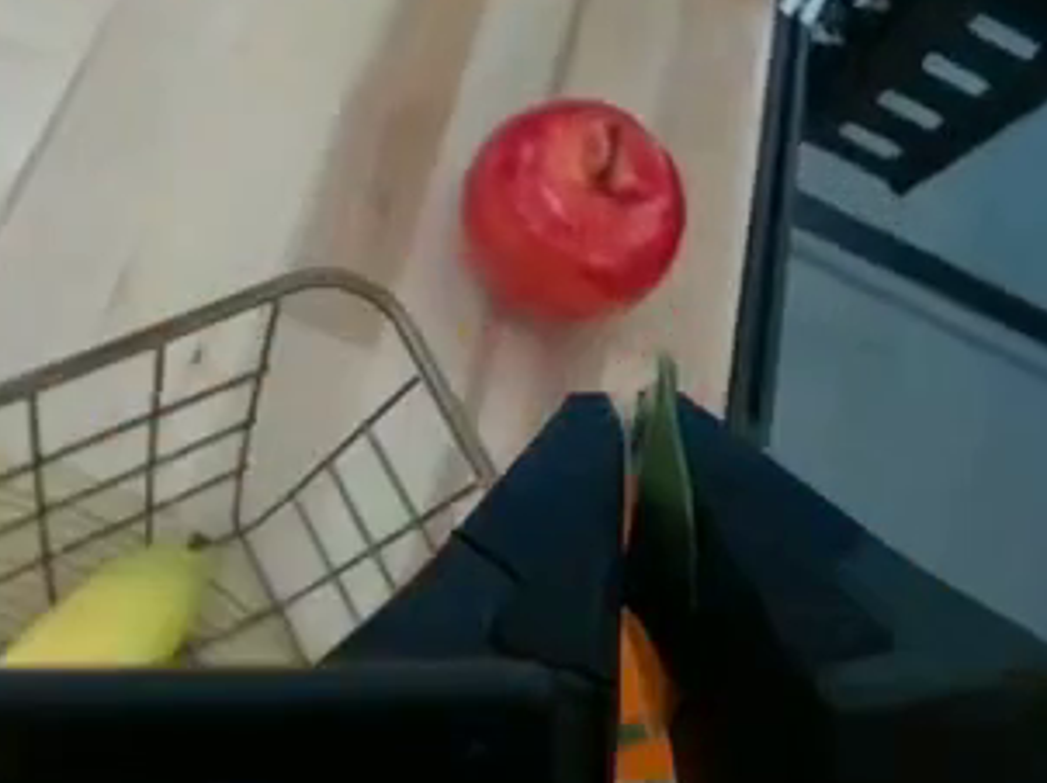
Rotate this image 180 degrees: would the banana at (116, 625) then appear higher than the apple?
yes
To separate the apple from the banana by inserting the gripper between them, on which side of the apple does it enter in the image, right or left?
left
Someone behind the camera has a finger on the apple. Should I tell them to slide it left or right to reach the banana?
left
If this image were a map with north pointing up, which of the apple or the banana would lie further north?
the apple
